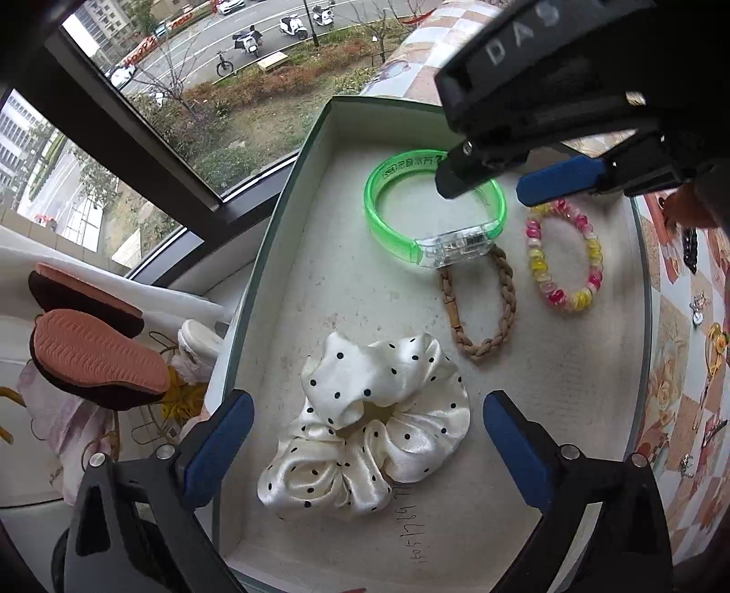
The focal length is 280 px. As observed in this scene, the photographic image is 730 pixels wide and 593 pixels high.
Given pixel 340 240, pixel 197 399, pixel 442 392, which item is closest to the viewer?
pixel 442 392

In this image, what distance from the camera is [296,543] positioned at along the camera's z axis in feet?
0.403

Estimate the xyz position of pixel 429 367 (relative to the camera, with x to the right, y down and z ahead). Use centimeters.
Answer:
(2.6, 2.4, 11.8)

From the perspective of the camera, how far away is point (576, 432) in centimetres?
12.2

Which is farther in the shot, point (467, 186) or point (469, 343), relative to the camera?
point (469, 343)

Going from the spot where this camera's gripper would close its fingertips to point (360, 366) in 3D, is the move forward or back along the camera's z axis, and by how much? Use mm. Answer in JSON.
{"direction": "back", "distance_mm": 30}

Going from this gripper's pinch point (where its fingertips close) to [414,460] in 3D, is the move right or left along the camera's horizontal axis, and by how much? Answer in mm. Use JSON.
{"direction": "right", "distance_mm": 19}

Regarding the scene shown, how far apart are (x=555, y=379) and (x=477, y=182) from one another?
0.112 meters

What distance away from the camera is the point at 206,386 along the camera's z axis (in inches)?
23.43

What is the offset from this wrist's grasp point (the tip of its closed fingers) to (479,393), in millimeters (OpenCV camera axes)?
(57, 7, 0)

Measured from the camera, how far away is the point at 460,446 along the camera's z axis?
127mm

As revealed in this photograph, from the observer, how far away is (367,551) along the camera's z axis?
0.389 ft

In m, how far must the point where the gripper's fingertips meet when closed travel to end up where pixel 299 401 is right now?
0.039

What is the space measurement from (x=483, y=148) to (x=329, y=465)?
12.6 cm

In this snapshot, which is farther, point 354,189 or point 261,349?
point 354,189

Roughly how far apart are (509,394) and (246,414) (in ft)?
0.412

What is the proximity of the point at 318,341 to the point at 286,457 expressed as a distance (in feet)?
0.219

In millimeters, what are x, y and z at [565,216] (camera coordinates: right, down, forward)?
(131, -63, 145)

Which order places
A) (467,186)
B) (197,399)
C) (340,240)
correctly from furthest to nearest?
(197,399) > (340,240) > (467,186)

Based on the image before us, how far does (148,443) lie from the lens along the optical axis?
1.737 feet

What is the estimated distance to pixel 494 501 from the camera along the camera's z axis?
0.119 meters

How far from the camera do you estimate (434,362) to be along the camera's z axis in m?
0.120

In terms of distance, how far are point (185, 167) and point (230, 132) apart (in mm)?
1399

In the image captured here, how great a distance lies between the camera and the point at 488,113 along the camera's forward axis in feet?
0.167

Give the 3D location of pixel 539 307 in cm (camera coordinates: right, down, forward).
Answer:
(9.6, -0.2, 13.6)

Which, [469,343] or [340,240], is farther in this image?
[340,240]

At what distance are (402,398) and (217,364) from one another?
12.8 centimetres
